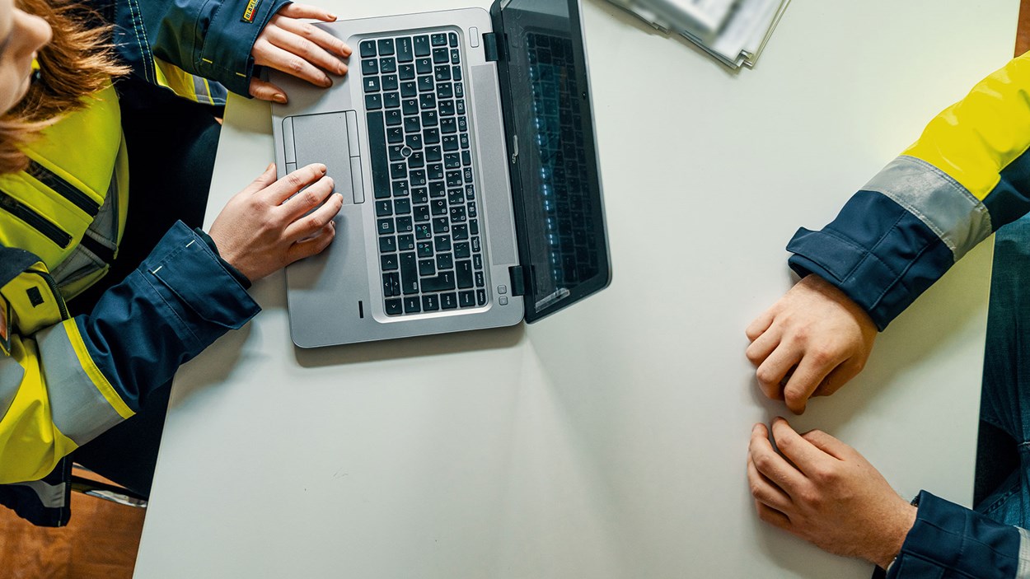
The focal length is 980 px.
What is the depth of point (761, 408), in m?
0.995
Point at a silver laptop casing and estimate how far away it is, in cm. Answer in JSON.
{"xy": [353, 253], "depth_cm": 99.6}
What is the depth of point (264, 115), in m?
1.034
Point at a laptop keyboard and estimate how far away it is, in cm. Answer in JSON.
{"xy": [423, 175], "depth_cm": 101.1}
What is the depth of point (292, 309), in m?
0.981
